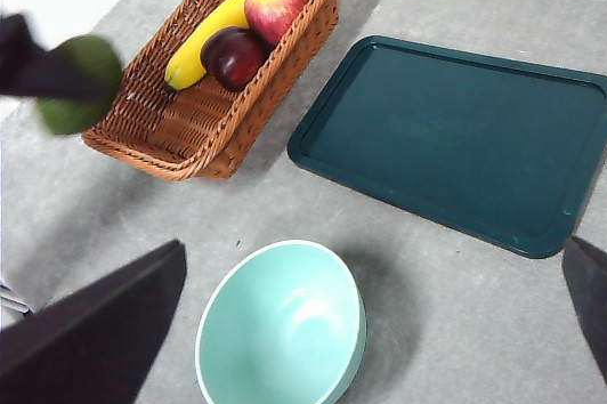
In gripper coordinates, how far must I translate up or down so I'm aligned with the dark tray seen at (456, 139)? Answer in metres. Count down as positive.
0.093
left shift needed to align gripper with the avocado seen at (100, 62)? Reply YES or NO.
YES.
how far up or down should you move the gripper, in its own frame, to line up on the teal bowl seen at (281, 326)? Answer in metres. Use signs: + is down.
0.208
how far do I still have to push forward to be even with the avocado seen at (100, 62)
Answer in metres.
0.285
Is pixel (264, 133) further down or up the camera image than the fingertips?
Up.
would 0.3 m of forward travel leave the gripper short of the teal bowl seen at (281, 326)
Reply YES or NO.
NO.
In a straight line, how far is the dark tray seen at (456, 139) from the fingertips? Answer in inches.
12.6
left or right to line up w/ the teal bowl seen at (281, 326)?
left
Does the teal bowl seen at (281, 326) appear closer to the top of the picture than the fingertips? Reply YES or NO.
NO.
